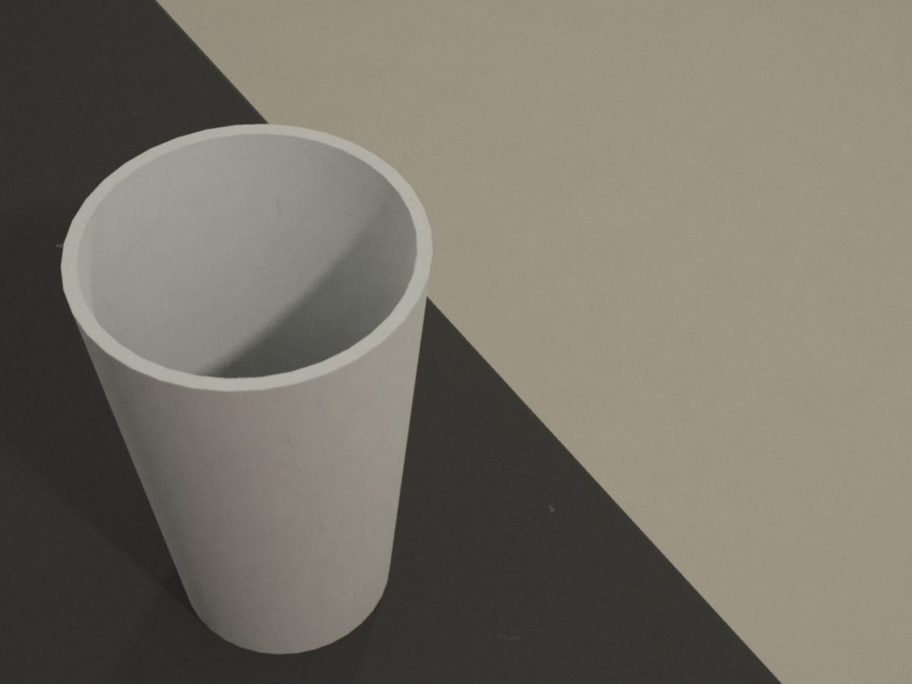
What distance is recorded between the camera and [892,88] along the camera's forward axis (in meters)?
1.539

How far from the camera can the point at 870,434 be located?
4.186ft

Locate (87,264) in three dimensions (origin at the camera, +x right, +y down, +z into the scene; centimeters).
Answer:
(-7.4, -1.5, 33.5)

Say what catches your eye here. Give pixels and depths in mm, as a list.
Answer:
- cup [258,301]: 384 mm

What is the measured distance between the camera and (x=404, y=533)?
422 millimetres

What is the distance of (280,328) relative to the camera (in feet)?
1.281

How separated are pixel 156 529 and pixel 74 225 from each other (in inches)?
4.44

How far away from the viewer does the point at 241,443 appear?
32.1 cm

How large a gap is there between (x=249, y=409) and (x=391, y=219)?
58 millimetres

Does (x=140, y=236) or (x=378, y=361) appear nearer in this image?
(x=378, y=361)

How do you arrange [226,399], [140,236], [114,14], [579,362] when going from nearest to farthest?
[226,399] → [140,236] → [114,14] → [579,362]

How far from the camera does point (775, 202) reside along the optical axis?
144.0cm

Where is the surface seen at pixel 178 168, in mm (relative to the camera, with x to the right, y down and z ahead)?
(-58, -37, 352)

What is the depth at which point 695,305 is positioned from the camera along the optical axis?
1.361m

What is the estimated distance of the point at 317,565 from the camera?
0.367 m

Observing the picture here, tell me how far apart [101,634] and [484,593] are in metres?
0.093

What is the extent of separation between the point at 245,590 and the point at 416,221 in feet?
0.315

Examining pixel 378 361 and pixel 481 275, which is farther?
pixel 481 275
